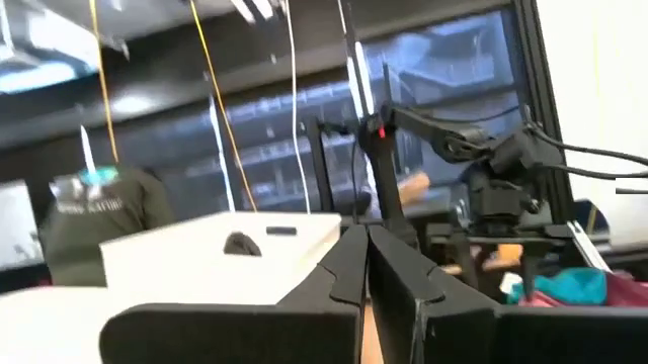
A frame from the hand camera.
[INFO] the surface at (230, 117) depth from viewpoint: 322.2 cm
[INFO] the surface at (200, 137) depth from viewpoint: 325.0 cm
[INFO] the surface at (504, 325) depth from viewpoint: 3.4 cm
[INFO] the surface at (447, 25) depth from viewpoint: 297.3 cm
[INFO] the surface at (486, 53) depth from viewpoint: 297.2 cm
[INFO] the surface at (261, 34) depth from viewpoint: 315.6 cm
